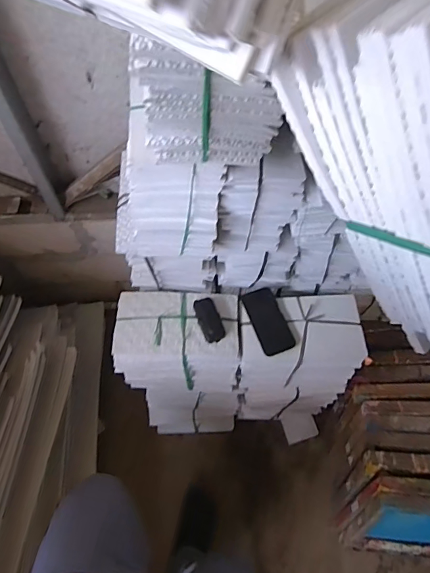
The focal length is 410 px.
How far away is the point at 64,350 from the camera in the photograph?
129.5 cm

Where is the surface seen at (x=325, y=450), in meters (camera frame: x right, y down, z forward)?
(0.368, 0.538, 1.433)

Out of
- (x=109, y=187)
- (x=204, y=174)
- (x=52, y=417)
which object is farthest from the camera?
(x=52, y=417)

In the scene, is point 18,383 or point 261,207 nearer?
point 261,207

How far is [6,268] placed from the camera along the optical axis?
132.7 cm

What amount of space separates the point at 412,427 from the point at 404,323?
0.859 m

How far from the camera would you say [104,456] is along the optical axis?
1441mm

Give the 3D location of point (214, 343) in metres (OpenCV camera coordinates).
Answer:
(-0.001, 0.123, 0.959)

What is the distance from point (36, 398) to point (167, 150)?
0.919 m

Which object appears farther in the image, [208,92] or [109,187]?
[109,187]

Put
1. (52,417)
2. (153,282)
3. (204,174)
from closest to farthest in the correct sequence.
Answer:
(204,174) → (153,282) → (52,417)

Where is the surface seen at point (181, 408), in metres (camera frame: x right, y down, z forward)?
(-0.110, 0.396, 1.423)

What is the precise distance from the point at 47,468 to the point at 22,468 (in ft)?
0.262

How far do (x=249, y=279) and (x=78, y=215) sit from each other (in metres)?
0.536

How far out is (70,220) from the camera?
3.882ft

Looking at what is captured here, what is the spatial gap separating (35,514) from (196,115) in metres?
1.165

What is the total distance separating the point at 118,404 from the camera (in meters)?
1.489

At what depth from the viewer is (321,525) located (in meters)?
1.353

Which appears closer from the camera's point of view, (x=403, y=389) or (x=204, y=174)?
(x=204, y=174)

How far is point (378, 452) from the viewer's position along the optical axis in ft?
3.636

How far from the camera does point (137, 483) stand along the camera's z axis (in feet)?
4.679

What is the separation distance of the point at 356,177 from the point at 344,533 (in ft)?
4.475

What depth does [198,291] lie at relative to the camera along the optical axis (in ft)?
3.388
